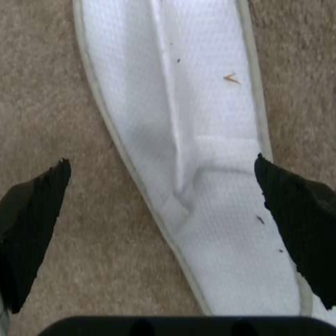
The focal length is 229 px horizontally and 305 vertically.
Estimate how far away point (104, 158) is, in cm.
19.6
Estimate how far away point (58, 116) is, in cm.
19.6
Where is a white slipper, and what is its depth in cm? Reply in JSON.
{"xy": [200, 139], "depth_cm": 16.3}
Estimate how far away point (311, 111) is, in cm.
15.6
